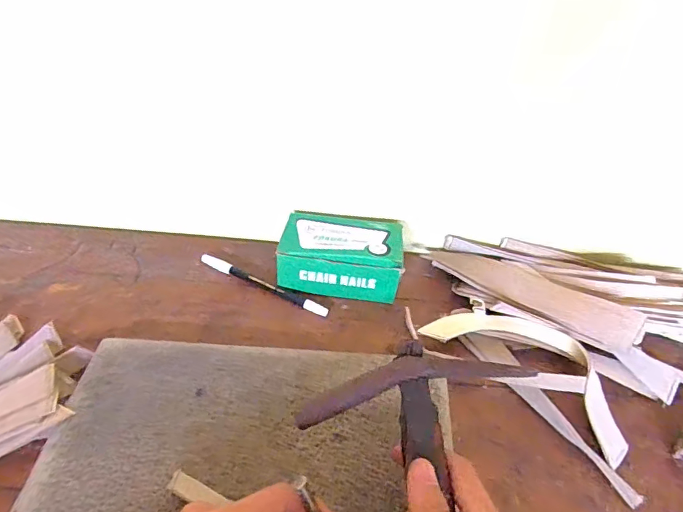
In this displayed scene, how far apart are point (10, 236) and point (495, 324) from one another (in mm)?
528

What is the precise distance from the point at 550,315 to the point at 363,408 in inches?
7.97

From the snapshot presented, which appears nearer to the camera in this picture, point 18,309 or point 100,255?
point 18,309

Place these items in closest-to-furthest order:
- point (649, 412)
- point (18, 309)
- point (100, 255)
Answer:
1. point (649, 412)
2. point (18, 309)
3. point (100, 255)

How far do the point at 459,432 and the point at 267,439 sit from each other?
0.152 metres

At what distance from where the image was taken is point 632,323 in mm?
401

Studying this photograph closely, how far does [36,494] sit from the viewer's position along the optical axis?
11.90 inches

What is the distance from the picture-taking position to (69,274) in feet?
1.541

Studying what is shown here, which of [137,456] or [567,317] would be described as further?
[567,317]

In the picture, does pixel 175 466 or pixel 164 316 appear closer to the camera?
pixel 175 466

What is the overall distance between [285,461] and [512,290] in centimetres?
27.0

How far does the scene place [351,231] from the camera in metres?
0.463

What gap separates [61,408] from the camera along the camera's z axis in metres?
0.345

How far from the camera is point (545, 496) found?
0.338m

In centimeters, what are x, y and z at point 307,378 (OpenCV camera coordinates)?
(-2.8, 10.2, 38.1)

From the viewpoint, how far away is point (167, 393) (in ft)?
1.195

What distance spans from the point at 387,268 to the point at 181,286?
20.9cm

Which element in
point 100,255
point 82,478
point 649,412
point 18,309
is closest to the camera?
point 82,478

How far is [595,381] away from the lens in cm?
37.4

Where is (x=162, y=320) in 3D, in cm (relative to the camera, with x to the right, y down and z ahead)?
(-17.2, 6.2, 44.0)

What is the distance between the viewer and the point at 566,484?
342mm

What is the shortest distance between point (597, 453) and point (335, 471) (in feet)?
0.667

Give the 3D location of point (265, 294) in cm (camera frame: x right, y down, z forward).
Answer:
(-7.6, 3.8, 45.3)
